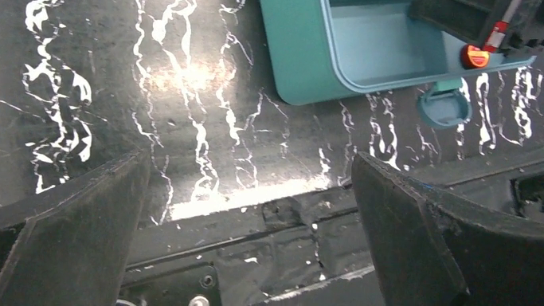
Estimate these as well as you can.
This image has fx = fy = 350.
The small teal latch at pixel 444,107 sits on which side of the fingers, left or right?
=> right
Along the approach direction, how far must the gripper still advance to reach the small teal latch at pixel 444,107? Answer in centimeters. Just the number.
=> 11.4
